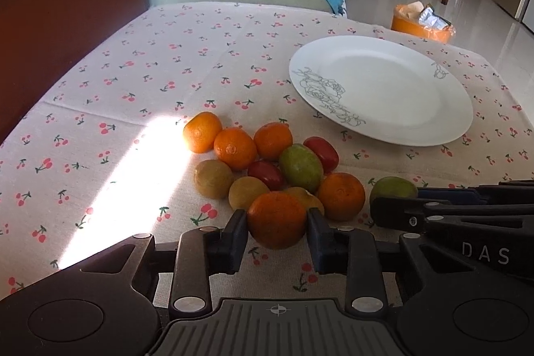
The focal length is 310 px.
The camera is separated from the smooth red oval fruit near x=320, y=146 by 22 cm.
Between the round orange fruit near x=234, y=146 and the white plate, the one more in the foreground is the round orange fruit.
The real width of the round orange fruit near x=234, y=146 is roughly 3 cm.
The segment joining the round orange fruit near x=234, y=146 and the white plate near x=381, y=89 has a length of 18 cm.
